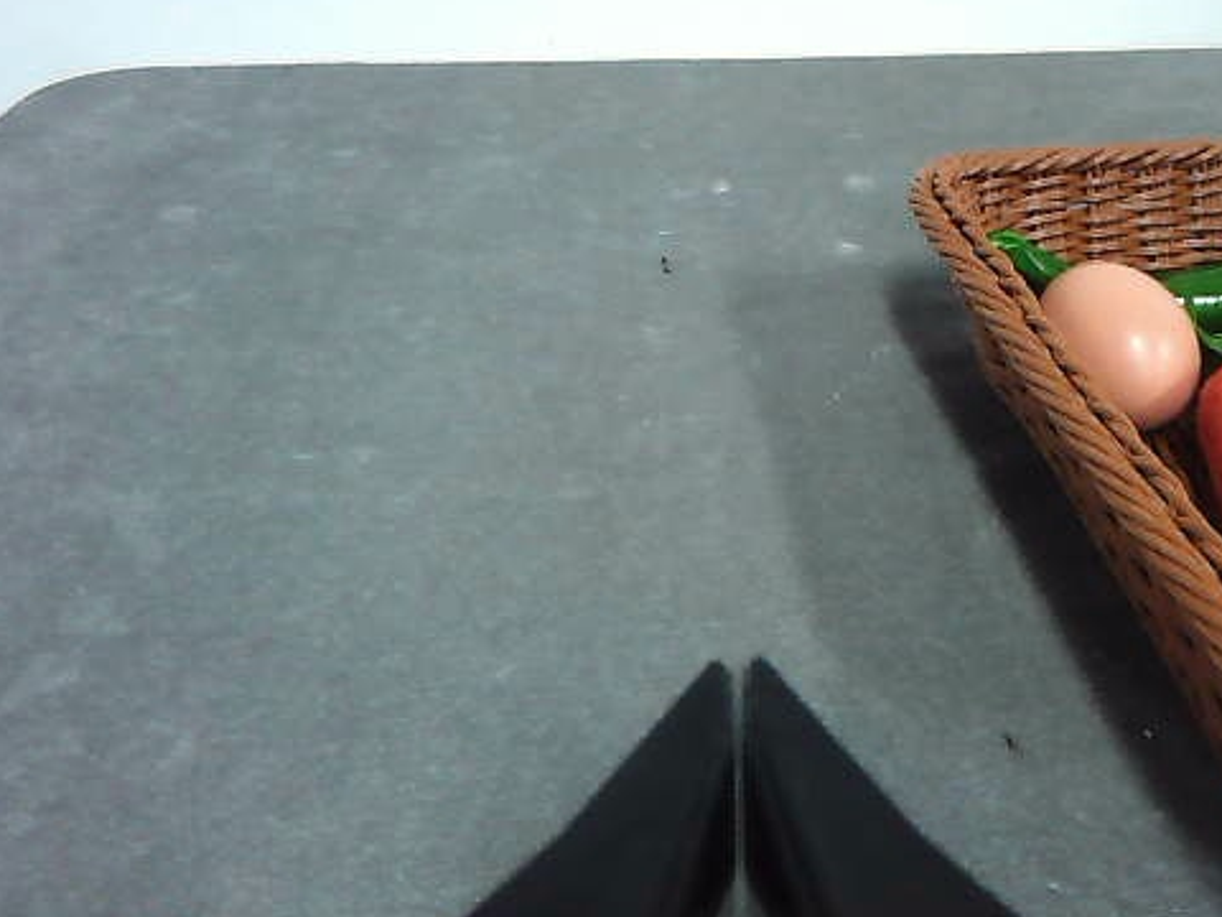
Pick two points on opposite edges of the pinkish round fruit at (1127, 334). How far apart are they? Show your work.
True size ~ 5.4 cm
Endpoints: (1075, 266), (1185, 409)
Size in pixels = sqrt((1185 - 1075)**2 + (409 - 266)**2) = 180 px
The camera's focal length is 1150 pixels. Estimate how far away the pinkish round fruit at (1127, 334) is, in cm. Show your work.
Distance from the camera = focal length * true size / size in pixels = 1150 * 5.4 / 180 = 34.5 cm
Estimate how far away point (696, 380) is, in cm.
40.2
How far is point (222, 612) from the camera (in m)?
0.304
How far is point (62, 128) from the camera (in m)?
0.603
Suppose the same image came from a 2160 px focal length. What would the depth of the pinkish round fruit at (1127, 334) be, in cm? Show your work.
Distance from the camera = focal length * true size / size in pixels = 2160 * 5.4 / 180 = 64.8 cm
